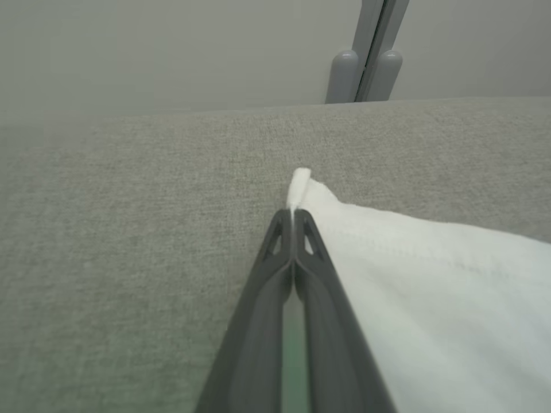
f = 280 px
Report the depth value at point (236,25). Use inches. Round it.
I'd say 15 inches.
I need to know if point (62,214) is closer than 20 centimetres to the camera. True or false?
True
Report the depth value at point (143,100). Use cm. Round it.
About 48 centimetres from the camera.
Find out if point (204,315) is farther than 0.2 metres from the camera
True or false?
False
